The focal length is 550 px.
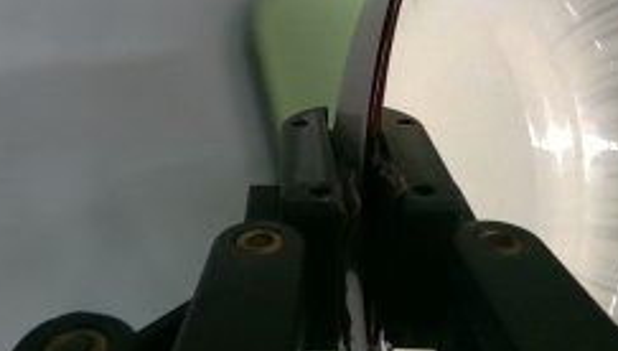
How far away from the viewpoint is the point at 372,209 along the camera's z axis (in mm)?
88

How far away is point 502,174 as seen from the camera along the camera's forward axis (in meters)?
0.19

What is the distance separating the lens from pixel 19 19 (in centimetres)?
18.2

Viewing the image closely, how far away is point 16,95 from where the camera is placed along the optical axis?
0.18 metres

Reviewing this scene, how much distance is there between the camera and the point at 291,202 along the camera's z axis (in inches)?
3.16

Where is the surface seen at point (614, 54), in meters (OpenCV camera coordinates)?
(0.110, -0.044, 0.199)

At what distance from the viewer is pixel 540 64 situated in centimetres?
19.6

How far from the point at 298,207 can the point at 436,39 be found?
4.21 inches

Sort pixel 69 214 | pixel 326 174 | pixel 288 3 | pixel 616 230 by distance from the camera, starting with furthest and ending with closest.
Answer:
pixel 288 3, pixel 616 230, pixel 69 214, pixel 326 174

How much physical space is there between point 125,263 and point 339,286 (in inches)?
5.23

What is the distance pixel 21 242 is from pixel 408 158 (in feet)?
0.46

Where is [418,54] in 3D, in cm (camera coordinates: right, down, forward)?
(3.2, -3.6, 16.3)

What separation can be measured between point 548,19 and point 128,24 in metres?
0.15

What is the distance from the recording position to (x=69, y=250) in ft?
0.60

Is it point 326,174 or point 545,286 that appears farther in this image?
point 326,174

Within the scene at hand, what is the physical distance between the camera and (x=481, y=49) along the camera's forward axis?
0.597 feet

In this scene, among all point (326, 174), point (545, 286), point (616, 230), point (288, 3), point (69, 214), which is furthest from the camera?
point (288, 3)

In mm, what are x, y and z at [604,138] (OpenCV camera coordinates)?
(111, -14, 209)

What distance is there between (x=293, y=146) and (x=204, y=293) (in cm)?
3.9

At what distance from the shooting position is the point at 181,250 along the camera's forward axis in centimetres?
20.7

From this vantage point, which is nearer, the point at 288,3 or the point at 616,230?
the point at 616,230

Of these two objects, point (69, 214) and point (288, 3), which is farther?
point (288, 3)
